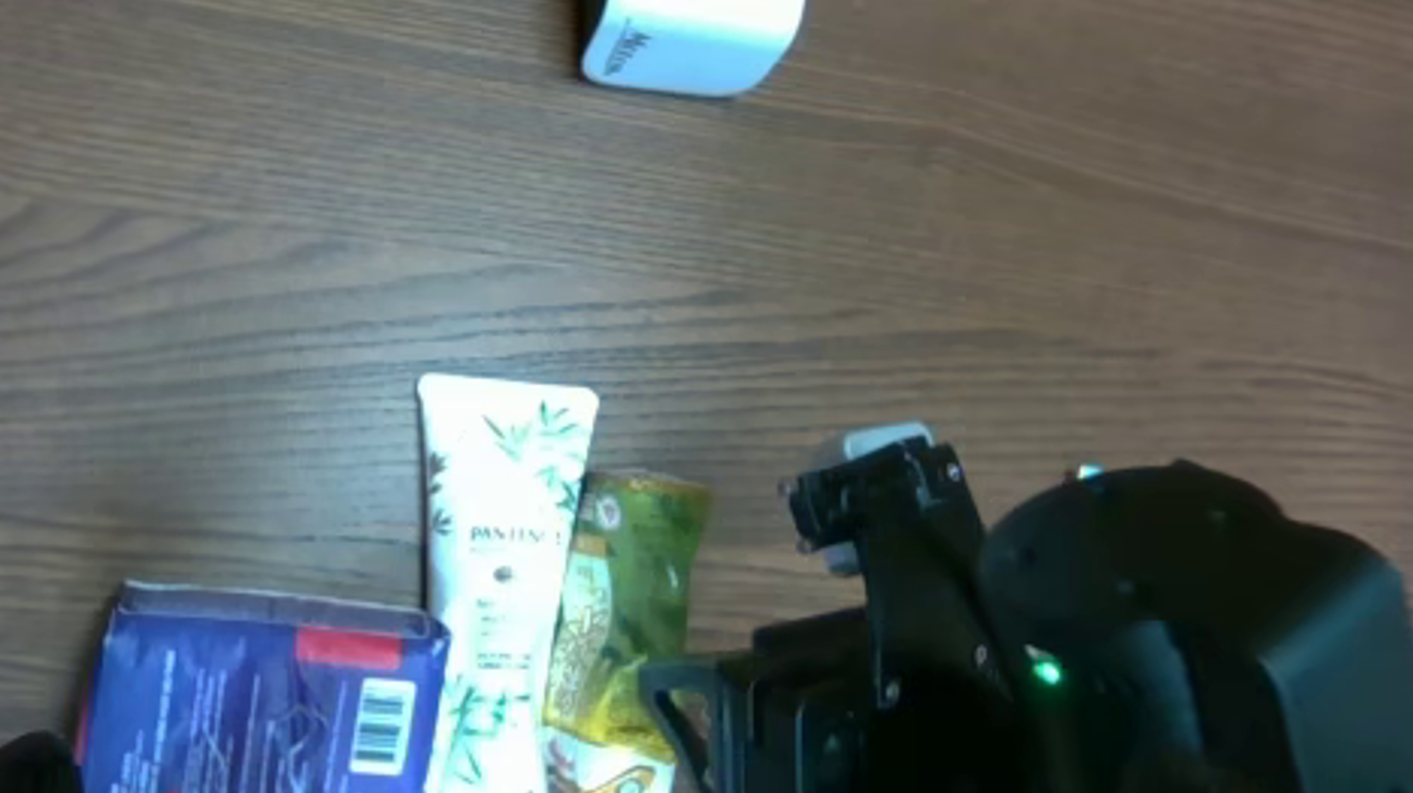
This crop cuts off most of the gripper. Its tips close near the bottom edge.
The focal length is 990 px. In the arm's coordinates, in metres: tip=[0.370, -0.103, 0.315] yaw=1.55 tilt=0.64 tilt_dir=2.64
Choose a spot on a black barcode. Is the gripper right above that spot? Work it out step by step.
Black barcode: at (385, 706)
Where the gripper would land: (323, 606)
Gap right in the image: about 0.022 m
Gap up in the image: about -0.035 m
Image right, in the arm's axes = (cos(yaw), sin(yaw)) = (cos(1.55), sin(1.55)) = (0.021, 1.000)
Image up, in the arm's axes = (-sin(yaw), cos(yaw)) = (-1.000, 0.021)
Move = gap right * image right + gap up * image up = 0.022 * (0.021, 1.000) + (-0.035) * (-1.000, 0.021) = (0.035, 0.021) m
Goal = tip + move = (0.370, -0.103) + (0.035, 0.021) = (0.405, -0.082) m
Distance to move = sqrt(0.035^2 + 0.021^2) = 0.041 m
Lined up (within 0.02 m)? 0.041 >= 0.02, so no
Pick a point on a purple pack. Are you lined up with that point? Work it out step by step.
Purple pack: at (258, 715)
Where the gripper would land: (323, 606)
Gap right in the image: about -0.021 m
Gap up in the image: about -0.035 m
Image right, in the arm's axes = (cos(yaw), sin(yaw)) = (cos(1.55), sin(1.55)) = (0.021, 1.000)
Image up, in the arm's axes = (-sin(yaw), cos(yaw)) = (-1.000, 0.021)
Move = gap right * image right + gap up * image up = -0.021 * (0.021, 1.000) + (-0.035) * (-1.000, 0.021) = (0.035, -0.022) m
Goal = tip + move = (0.370, -0.103) + (0.035, -0.022) = (0.405, -0.125) m
Distance to move = sqrt(0.035^2 + (-0.022)^2) = 0.041 m
Lined up (within 0.02 m)? 0.041 >= 0.02, so no
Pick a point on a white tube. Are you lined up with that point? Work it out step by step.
White tube: at (506, 428)
Where the gripper would land: (323, 606)
Gap right in the image: about 0.074 m
Gap up in the image: about 0.073 m
Image right, in the arm's axes = (cos(yaw), sin(yaw)) = (cos(1.55), sin(1.55)) = (0.021, 1.000)
Image up, in the arm's axes = (-sin(yaw), cos(yaw)) = (-1.000, 0.021)
Move = gap right * image right + gap up * image up = 0.074 * (0.021, 1.000) + 0.073 * (-1.000, 0.021) = (-0.071, 0.076) m
Goal = tip + move = (0.370, -0.103) + (-0.071, 0.076) = (0.299, -0.027) m
Distance to move = sqrt((-0.071)^2 + 0.076^2) = 0.104 m
Lined up (within 0.02 m)? 0.104 >= 0.02, so no
